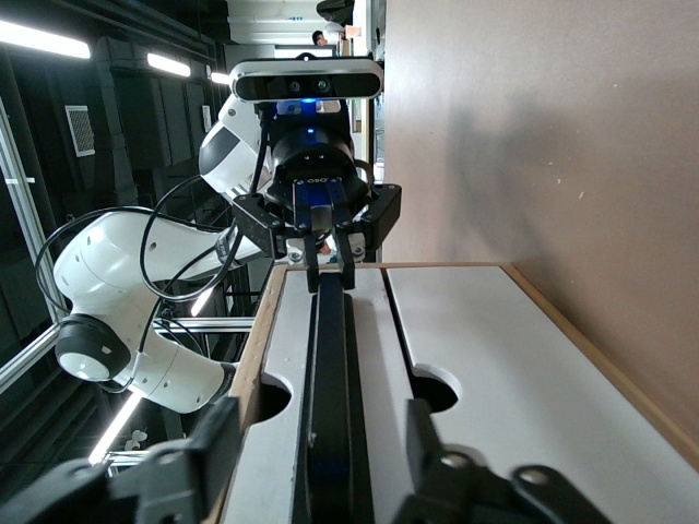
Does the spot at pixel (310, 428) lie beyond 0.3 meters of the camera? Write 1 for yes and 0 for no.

0

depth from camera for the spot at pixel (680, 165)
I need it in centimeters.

18.4 centimeters, roughly.

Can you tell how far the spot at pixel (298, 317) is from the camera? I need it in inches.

Its depth is about 10.3 inches.

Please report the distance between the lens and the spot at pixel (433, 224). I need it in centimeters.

Maybe 67.0 centimeters.

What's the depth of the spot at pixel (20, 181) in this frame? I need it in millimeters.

1296 millimeters from the camera.

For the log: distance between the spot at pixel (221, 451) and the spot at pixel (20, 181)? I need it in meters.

Around 1.556 meters, point to point.

